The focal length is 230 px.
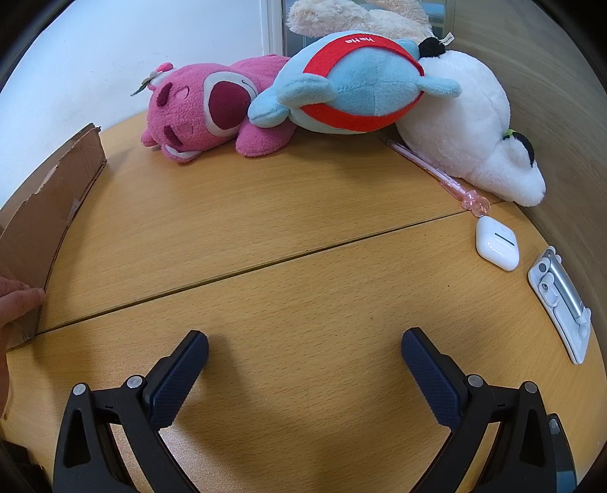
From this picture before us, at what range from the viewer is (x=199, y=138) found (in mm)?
196

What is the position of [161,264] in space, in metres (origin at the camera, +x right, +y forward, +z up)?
(-0.097, 0.138, 0.000)

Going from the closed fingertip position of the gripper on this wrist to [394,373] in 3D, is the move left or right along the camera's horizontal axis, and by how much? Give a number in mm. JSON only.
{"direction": "right", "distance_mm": 42}

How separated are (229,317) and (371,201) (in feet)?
0.426

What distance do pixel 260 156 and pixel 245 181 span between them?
4.6 centimetres

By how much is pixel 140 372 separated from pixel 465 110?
0.322m

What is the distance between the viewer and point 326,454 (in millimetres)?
77

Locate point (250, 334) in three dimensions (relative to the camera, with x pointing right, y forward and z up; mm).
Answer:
(-27, 111, -35)

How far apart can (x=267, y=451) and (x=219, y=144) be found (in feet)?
0.905

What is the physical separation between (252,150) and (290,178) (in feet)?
0.189

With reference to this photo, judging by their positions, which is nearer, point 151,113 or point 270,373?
point 270,373

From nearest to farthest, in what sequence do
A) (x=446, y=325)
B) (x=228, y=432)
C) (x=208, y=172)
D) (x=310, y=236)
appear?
(x=228, y=432) → (x=446, y=325) → (x=310, y=236) → (x=208, y=172)

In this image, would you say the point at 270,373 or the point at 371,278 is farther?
the point at 371,278

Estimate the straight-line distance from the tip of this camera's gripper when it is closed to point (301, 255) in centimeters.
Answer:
4.4

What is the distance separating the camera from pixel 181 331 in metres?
0.111

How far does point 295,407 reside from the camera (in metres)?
0.090

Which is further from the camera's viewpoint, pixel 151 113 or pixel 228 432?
pixel 151 113

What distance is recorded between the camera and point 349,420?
0.085 metres

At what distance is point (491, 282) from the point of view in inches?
4.84

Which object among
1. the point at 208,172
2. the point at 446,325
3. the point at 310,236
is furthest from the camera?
the point at 208,172

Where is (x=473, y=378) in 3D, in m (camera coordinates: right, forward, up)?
(0.063, 0.062, -0.042)

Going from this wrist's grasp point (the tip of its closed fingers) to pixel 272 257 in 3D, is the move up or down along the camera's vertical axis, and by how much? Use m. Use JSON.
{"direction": "up", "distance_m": 0.040}

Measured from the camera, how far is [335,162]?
20.5 centimetres

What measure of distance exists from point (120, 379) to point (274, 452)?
0.311 ft

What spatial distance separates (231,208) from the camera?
0.168 m

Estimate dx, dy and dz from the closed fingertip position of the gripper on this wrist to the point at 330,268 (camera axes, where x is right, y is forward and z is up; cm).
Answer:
(1.4, 0.5, 3.4)

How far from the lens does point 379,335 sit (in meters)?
0.109
